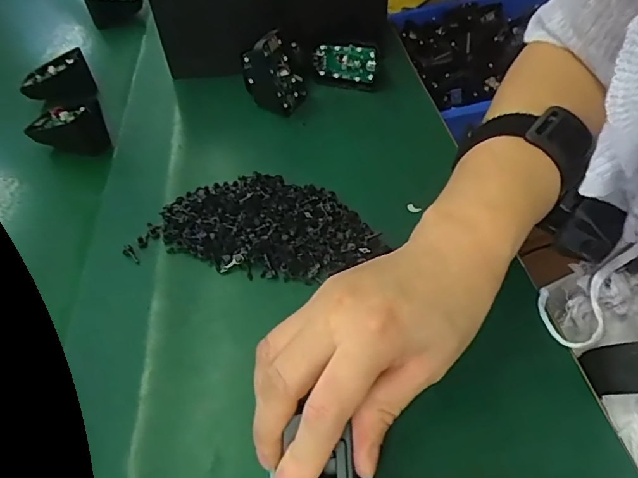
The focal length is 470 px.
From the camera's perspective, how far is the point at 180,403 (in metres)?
0.258

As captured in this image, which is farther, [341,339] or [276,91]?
[276,91]

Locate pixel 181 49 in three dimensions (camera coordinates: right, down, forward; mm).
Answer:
(-143, -198, 488)

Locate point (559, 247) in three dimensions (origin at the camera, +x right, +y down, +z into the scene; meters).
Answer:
(0.143, 0.005, 0.279)

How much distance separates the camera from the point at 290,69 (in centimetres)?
43.8

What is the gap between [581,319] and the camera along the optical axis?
0.937 ft

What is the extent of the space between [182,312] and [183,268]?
38 millimetres

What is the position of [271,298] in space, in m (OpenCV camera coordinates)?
(-0.031, 0.039, 0.306)

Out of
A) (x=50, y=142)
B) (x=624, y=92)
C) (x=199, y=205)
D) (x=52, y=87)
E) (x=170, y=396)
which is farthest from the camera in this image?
(x=52, y=87)

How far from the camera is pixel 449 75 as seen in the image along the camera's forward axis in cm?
81.9

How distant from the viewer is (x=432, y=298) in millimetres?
206

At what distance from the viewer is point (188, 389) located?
0.263 m

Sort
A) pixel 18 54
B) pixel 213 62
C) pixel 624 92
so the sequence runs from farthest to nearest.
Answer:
1. pixel 18 54
2. pixel 213 62
3. pixel 624 92

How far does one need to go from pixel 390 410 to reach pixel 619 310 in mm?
148

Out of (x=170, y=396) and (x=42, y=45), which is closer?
(x=170, y=396)

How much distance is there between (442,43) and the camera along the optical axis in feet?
2.906

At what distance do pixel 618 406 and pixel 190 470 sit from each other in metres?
0.217

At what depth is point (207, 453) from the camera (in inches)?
9.45

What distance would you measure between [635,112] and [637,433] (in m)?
0.150

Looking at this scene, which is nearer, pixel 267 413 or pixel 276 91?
pixel 267 413

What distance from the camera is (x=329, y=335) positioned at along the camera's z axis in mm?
203

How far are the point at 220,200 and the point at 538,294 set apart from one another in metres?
0.228

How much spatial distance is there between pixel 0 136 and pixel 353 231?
1.381 m
